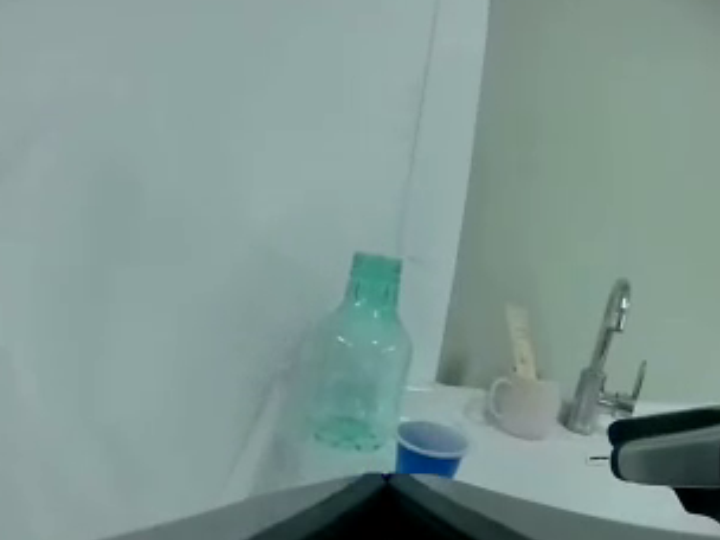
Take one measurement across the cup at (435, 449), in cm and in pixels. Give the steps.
Physical size ≈ 6.3 cm
Endpoints: (396, 445), (465, 452)
Size in pixels = √((465 - 396)² + (452 - 445)²) = 69 px
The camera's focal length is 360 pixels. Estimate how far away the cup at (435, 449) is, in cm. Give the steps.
Depth = focal length × physical size / size in pixels = 360 × 6.3 / 69 = 32.9 cm
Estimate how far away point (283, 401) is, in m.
0.485
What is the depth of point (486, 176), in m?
0.714
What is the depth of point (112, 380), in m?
0.550
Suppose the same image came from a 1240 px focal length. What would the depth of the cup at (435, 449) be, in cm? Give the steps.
Depth = focal length × physical size / size in pixels = 1240 × 6.3 / 69 = 113.2 cm
